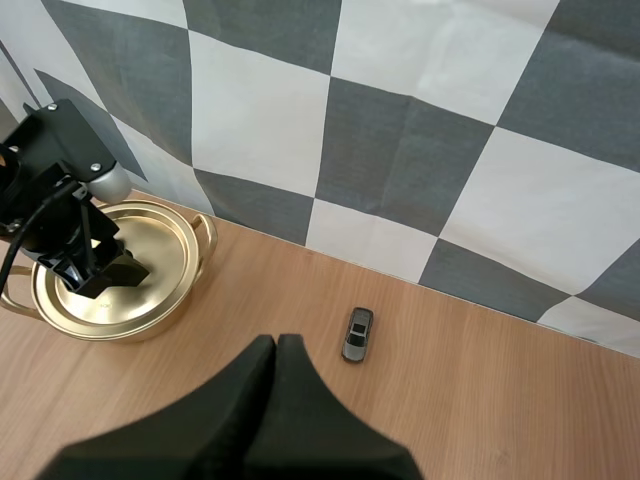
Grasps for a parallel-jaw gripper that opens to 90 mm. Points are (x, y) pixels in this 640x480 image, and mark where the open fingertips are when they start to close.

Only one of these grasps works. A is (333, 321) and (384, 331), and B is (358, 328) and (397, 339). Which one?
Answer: A

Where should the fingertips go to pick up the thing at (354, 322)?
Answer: [[337, 331], [376, 341]]

